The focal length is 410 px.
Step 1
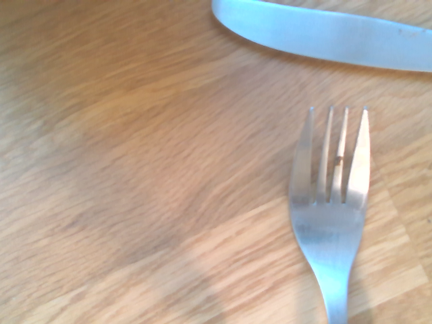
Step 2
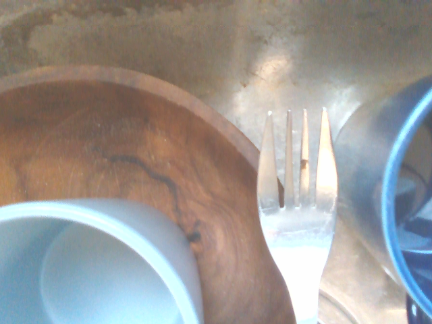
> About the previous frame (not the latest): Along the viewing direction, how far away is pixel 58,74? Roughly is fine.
About 16 cm.
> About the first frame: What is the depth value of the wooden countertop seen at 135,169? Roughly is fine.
16 cm.
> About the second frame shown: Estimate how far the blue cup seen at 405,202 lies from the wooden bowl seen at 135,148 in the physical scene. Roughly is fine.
That's roughly 14 cm.
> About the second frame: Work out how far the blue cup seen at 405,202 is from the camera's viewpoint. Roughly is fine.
Maybe 20 cm.
